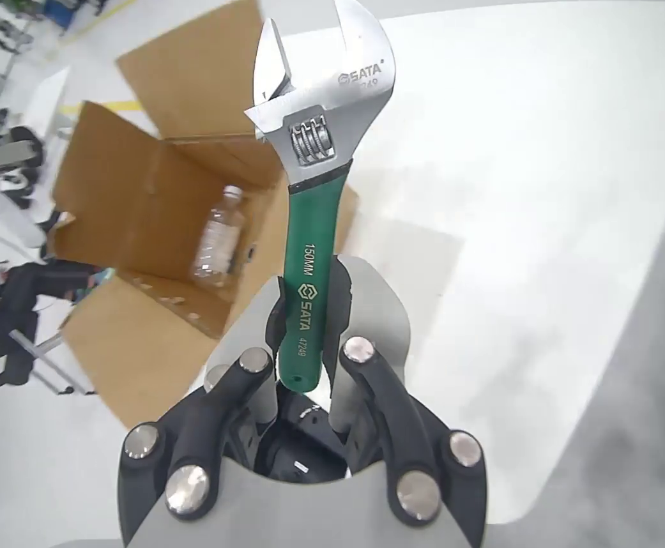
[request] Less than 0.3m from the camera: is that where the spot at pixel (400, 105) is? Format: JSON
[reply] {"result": false}
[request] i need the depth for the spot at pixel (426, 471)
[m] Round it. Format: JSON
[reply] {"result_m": 0.06}
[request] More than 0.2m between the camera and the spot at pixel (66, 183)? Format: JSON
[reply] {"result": true}
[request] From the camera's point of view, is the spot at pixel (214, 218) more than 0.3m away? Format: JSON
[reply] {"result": true}
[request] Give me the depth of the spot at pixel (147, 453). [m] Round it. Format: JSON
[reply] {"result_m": 0.06}
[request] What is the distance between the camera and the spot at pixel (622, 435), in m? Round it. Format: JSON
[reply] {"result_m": 0.72}
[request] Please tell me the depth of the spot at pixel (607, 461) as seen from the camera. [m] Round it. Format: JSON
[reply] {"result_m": 0.72}
